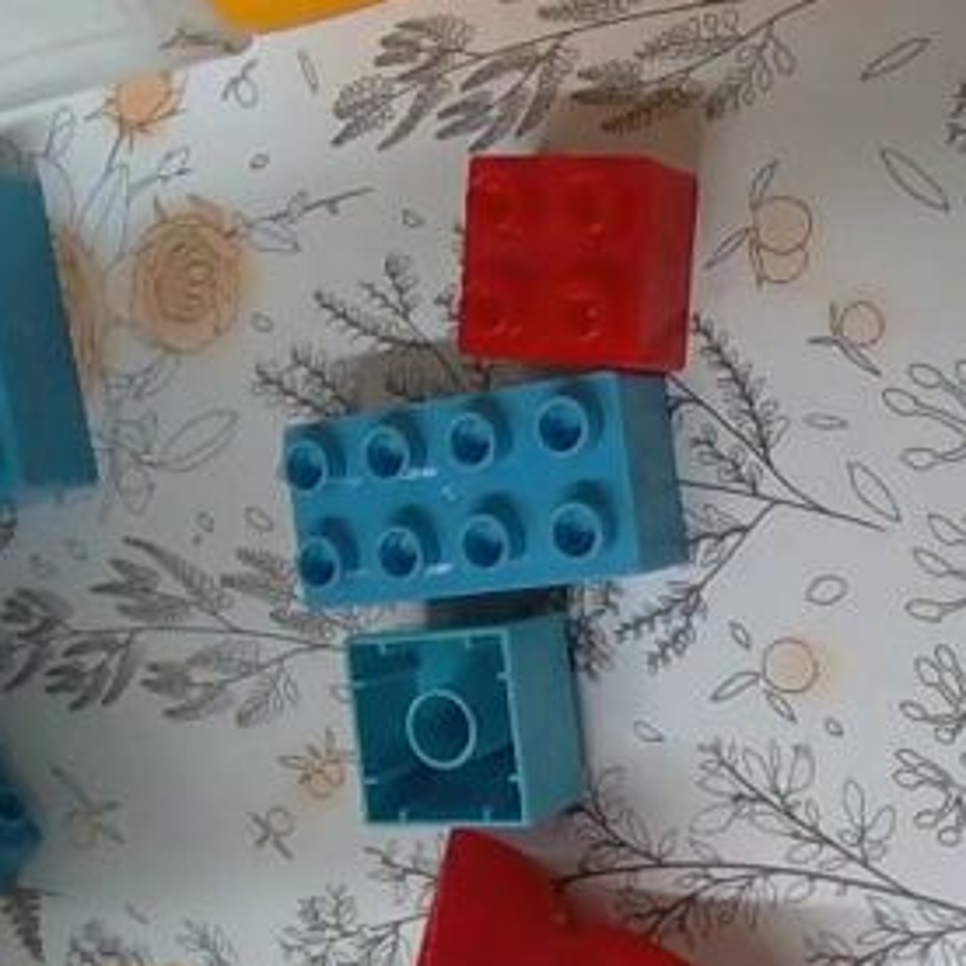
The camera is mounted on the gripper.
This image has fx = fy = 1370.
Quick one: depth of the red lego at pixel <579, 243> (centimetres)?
~20.6 cm
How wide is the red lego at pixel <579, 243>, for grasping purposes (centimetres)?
~3.5 cm
